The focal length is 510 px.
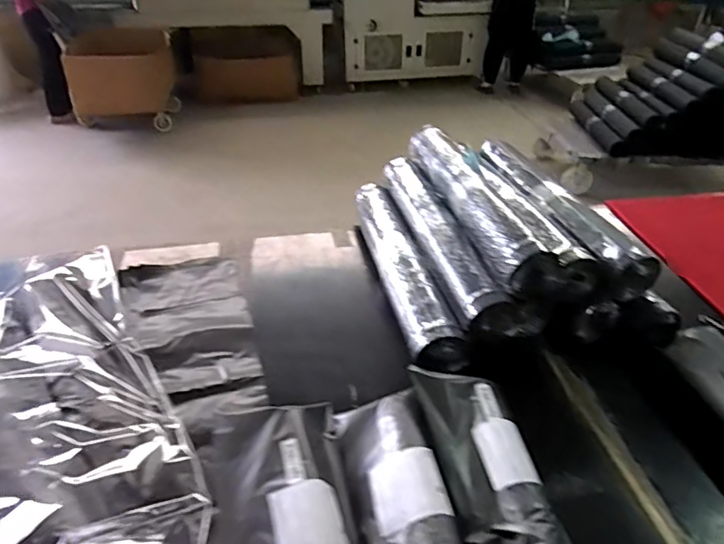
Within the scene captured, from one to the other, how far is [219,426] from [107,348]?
8.75 inches

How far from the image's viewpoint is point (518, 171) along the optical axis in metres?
1.16

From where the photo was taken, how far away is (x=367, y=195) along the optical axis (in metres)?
1.22

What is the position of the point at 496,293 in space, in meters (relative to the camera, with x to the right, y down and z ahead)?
(0.231, 0.037, 0.876)

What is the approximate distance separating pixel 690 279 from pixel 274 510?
999 millimetres

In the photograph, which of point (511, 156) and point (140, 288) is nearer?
point (140, 288)

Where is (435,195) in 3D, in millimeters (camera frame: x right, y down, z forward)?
(159, -167, 1112)

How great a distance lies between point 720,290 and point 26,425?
50.16 inches

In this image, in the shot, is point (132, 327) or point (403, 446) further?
point (132, 327)

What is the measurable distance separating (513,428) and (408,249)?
0.41m

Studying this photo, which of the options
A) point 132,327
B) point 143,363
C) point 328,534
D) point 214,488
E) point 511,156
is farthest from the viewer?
point 511,156

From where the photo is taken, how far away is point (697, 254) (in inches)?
46.04

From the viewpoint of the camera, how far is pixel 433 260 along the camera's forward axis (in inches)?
39.46

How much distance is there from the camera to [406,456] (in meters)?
0.69

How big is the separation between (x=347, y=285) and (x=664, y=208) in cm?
86.5

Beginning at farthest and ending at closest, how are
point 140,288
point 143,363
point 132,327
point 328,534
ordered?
1. point 140,288
2. point 132,327
3. point 143,363
4. point 328,534

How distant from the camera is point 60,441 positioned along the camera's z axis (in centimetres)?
65.7

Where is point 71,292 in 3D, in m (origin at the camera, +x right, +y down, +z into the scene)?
(-0.527, 0.038, 0.930)

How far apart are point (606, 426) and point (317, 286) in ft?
1.94

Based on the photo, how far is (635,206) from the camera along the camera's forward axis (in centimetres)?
133.1

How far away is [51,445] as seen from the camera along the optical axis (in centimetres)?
65.7

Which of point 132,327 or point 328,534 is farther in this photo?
point 132,327

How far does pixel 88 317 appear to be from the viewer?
2.985 feet
